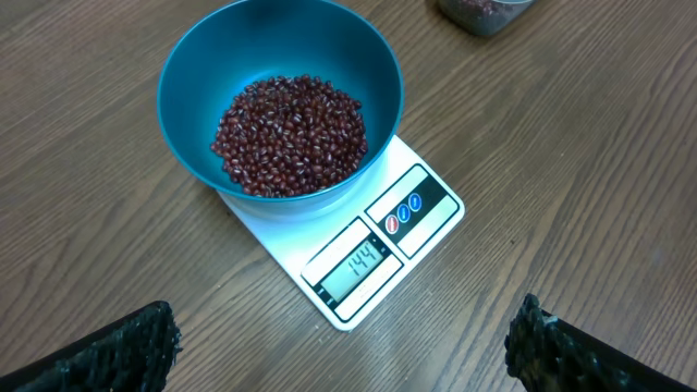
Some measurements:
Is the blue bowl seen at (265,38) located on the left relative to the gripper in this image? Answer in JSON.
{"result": true}
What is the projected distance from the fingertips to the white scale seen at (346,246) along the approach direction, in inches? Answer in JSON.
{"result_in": 7}
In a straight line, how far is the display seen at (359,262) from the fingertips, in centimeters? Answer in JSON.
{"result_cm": 19}
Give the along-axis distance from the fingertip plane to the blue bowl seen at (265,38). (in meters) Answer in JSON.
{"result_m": 0.25}
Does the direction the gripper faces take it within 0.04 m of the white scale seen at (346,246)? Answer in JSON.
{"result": false}
